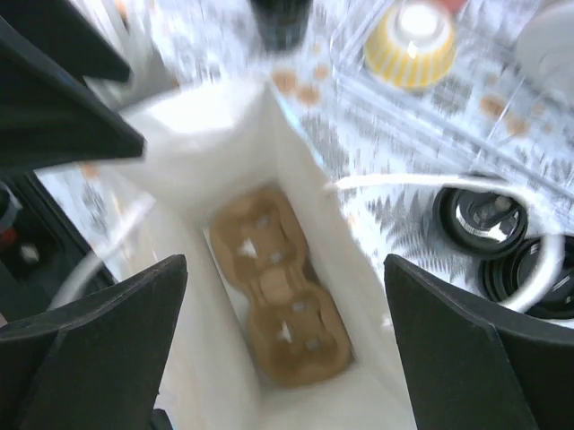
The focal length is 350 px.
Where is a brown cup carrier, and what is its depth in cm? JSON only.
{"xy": [296, 329], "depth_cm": 40.5}
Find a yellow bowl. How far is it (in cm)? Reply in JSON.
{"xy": [409, 49], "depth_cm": 41.9}
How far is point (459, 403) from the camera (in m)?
0.083
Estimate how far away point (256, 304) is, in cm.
39.4
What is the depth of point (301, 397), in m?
0.348
